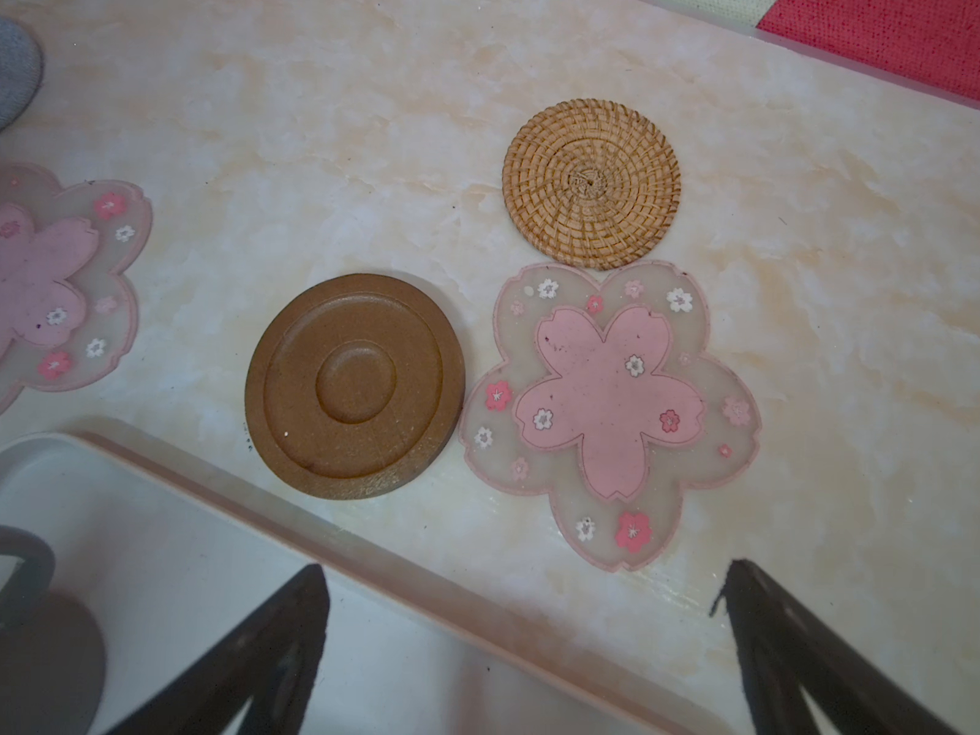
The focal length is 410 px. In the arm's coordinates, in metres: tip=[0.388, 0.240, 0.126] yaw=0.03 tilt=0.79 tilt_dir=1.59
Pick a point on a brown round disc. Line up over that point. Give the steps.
Brown round disc: pixel (355, 376)
Where the gripper would land: (519, 547)
Gap right in the image: about -0.088 m
Gap up in the image: about 0.077 m
Image right, in the arm's axes = (cos(yaw), sin(yaw)) = (cos(0.03), sin(0.03)) = (1.000, 0.030)
Image up, in the arm's axes = (-sin(yaw), cos(yaw)) = (-0.030, 1.000)
Move = gap right * image right + gap up * image up = -0.088 * (1.000, 0.030) + 0.077 * (-0.030, 1.000) = (-0.090, 0.074) m
Target = tip + move = (0.388, 0.240) + (-0.090, 0.074) = (0.298, 0.314) m
Length of the move = sqrt((-0.090)^2 + 0.074^2) = 0.117 m
Lined up before moving (within 0.02 m)? 0.117 >= 0.02, so no
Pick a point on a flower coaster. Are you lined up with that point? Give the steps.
Flower coaster: pixel (612, 419)
Where the gripper would land: (519, 547)
Gap right in the image: about 0.048 m
Gap up in the image: about 0.059 m
Image right, in the arm's axes = (cos(yaw), sin(yaw)) = (cos(0.03), sin(0.03)) = (1.000, 0.030)
Image up, in the arm's axes = (-sin(yaw), cos(yaw)) = (-0.030, 1.000)
Move = gap right * image right + gap up * image up = 0.048 * (1.000, 0.030) + 0.059 * (-0.030, 1.000) = (0.046, 0.060) m
Target = tip + move = (0.388, 0.240) + (0.046, 0.060) = (0.434, 0.300) m
Length of the move = sqrt(0.046^2 + 0.060^2) = 0.076 m
Lined up (within 0.02 m)? 0.076 >= 0.02, so no
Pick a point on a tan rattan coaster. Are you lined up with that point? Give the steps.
Tan rattan coaster: pixel (591, 172)
Where the gripper would land: (519, 547)
Gap right in the image: about 0.041 m
Gap up in the image: about 0.200 m
Image right, in the arm's axes = (cos(yaw), sin(yaw)) = (cos(0.03), sin(0.03)) = (1.000, 0.030)
Image up, in the arm's axes = (-sin(yaw), cos(yaw)) = (-0.030, 1.000)
Move = gap right * image right + gap up * image up = 0.041 * (1.000, 0.030) + 0.200 * (-0.030, 1.000) = (0.035, 0.201) m
Target = tip + move = (0.388, 0.240) + (0.035, 0.201) = (0.423, 0.441) m
Length of the move = sqrt(0.035^2 + 0.201^2) = 0.204 m
Lined up (within 0.02 m)? 0.204 >= 0.02, so no
